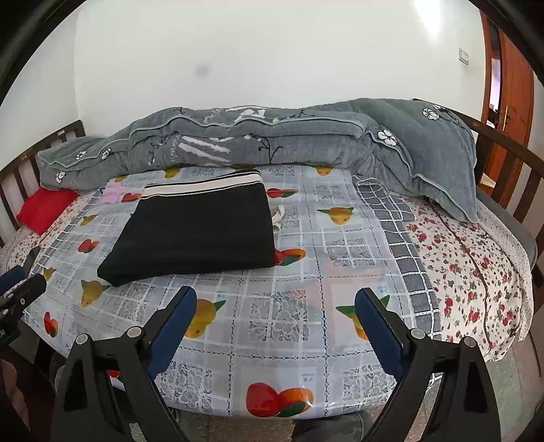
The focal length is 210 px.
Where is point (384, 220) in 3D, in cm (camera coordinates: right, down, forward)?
(24.2, -2.6, 42.2)

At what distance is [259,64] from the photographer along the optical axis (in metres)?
0.65

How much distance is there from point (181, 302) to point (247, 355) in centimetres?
18.8

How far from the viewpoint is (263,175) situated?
60.5 centimetres

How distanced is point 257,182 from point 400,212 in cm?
34.6

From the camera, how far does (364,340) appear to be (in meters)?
0.24

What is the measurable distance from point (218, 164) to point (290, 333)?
20.64 inches

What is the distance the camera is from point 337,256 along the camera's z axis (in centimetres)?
35.2

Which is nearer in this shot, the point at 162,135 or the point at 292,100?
the point at 162,135

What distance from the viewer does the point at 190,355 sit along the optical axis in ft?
0.75

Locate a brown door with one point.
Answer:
[510, 102]

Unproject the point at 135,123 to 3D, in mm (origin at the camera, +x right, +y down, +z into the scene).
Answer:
(-570, -444, 628)

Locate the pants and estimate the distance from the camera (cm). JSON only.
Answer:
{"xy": [197, 235], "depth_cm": 37.5}

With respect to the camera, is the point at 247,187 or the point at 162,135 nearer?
the point at 247,187

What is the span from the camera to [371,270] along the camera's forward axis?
31.8 cm

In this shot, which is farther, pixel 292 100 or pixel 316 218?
pixel 292 100

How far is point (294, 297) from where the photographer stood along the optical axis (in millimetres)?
290

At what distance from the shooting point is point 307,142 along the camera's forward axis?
1.811 ft

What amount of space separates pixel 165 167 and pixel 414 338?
2.517ft
